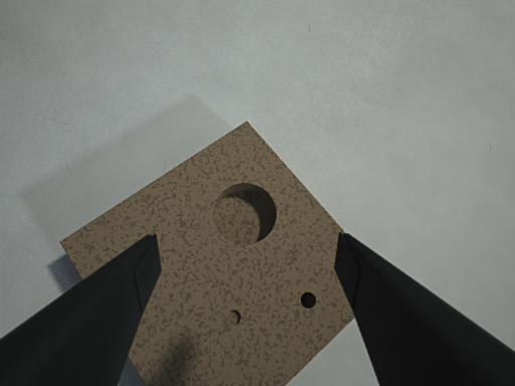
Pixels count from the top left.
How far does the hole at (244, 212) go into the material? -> 0.7 inches.
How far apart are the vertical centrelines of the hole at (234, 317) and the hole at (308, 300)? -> 2.1 inches.
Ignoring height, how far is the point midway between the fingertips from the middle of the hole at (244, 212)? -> 1.7 inches.
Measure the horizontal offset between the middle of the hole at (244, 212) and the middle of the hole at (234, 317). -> 2.9 inches.
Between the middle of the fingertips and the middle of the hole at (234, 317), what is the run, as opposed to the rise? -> 1.2 inches.
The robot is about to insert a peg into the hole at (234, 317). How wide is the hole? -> 0.4 inches.
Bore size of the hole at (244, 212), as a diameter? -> 1.9 inches.
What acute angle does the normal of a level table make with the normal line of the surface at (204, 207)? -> 0°.
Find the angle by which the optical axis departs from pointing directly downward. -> 19°.
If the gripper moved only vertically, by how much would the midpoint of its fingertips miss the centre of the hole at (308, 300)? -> 2.0 inches.
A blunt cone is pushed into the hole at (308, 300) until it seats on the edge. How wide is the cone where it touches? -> 0.4 inches.
